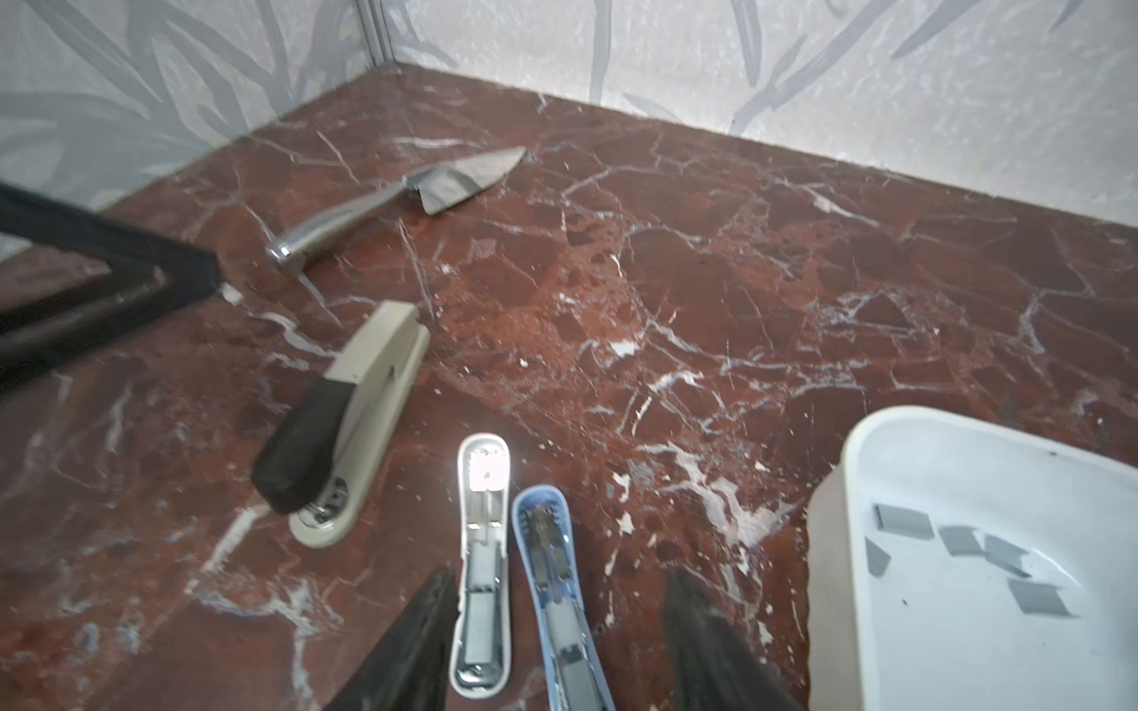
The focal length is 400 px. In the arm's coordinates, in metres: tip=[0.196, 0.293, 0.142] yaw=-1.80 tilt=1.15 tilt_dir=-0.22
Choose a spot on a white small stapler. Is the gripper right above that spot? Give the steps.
White small stapler: pixel (485, 492)
Where the gripper would land: (558, 646)
Offset right in the picture ≈ -0.038 m
Offset up in the picture ≈ 0.065 m
Picture right, in the arm's axes = (cos(yaw), sin(yaw)) = (cos(-1.80), sin(-1.80)) = (-0.227, -0.974)
Picture up, in the arm's axes = (-sin(yaw), cos(yaw)) = (0.974, -0.227)
Move = offset right × picture right + offset up × picture up = -0.038 × (-0.227, -0.974) + 0.065 × (0.974, -0.227) = (0.072, 0.022) m
Target = tip + move = (0.196, 0.293) + (0.072, 0.022) = (0.268, 0.315) m
Length of the move = √(0.072² + 0.022²) = 0.075 m
Lined up (within 0.02 m)? 0.075 ≥ 0.02, so no
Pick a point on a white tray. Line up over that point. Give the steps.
White tray: pixel (831, 523)
Where the gripper would land: (558, 646)
Offset right in the picture ≈ 0.131 m
Offset up in the picture ≈ 0.041 m
Picture right, in the arm's axes = (cos(yaw), sin(yaw)) = (cos(-1.80), sin(-1.80)) = (-0.227, -0.974)
Picture up, in the arm's axes = (-sin(yaw), cos(yaw)) = (0.974, -0.227)
Move = offset right × picture right + offset up × picture up = 0.131 × (-0.227, -0.974) + 0.041 × (0.974, -0.227) = (0.010, -0.137) m
Target = tip + move = (0.196, 0.293) + (0.010, -0.137) = (0.206, 0.156) m
Length of the move = √(0.010² + (-0.137)²) = 0.137 m
Lined up before the move (within 0.02 m)? 0.137 ≥ 0.02, so no
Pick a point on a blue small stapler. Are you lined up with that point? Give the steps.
Blue small stapler: pixel (541, 517)
Where the gripper would land: (558, 646)
Offset right in the picture ≈ -0.007 m
Offset up in the picture ≈ 0.050 m
Picture right, in the arm's axes = (cos(yaw), sin(yaw)) = (cos(-1.80), sin(-1.80)) = (-0.227, -0.974)
Picture up, in the arm's axes = (-sin(yaw), cos(yaw)) = (0.974, -0.227)
Move = offset right × picture right + offset up × picture up = -0.007 × (-0.227, -0.974) + 0.050 × (0.974, -0.227) = (0.050, -0.005) m
Target = tip + move = (0.196, 0.293) + (0.050, -0.005) = (0.246, 0.288) m
Length of the move = √(0.050² + (-0.005)²) = 0.050 m
Lined up (within 0.02 m)? 0.050 ≥ 0.02, so no
